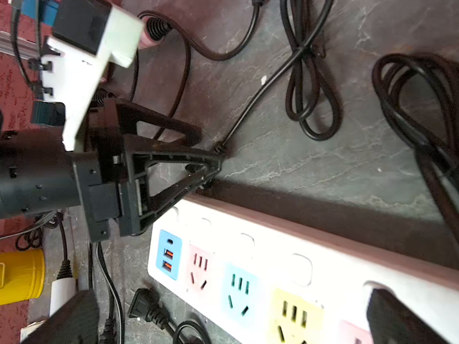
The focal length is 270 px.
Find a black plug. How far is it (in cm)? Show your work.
Location: (146, 308)
Opposite edges: (132, 300), (168, 314)
Size in pixels = √((168 − 132)² + (314 − 300)²) = 39 px
Physical size ≈ 4.1 cm
Depth = focal length × physical size ÷ size in pixels = 270 × 4.1 ÷ 39 = 28.4 cm
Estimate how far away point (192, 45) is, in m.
0.287
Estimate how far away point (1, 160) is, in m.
0.169
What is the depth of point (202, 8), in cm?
29.5
